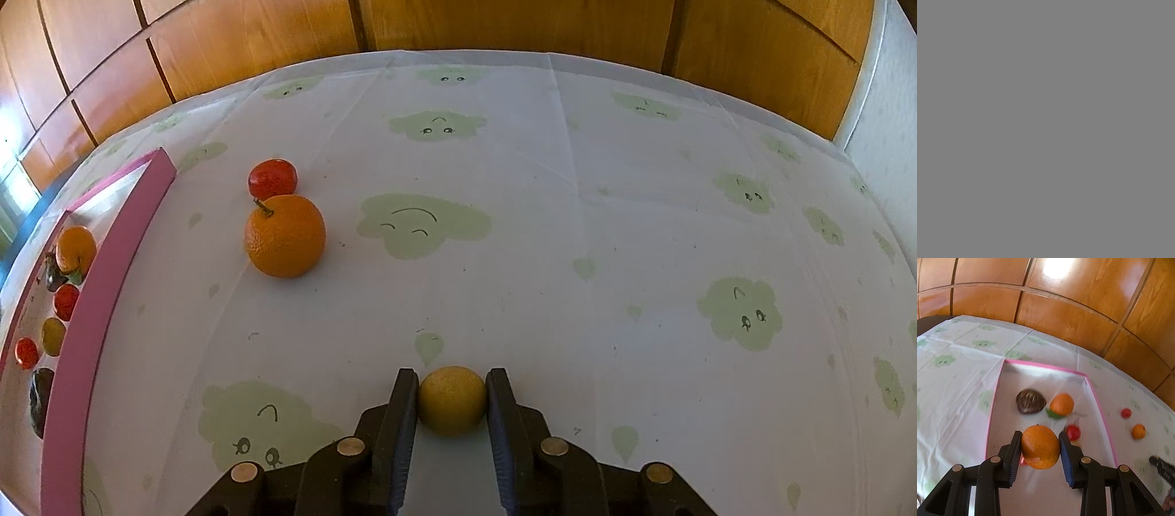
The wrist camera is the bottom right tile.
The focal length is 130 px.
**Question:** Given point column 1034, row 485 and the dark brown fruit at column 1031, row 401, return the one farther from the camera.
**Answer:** dark brown fruit at column 1031, row 401

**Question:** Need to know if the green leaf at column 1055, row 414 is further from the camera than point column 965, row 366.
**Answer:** nope

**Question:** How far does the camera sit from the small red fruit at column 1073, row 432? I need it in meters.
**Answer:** 0.186

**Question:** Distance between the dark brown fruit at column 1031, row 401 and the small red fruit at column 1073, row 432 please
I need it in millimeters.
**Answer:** 81

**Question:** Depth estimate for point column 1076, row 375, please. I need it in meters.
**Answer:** 0.293

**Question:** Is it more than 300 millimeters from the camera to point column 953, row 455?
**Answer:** nope

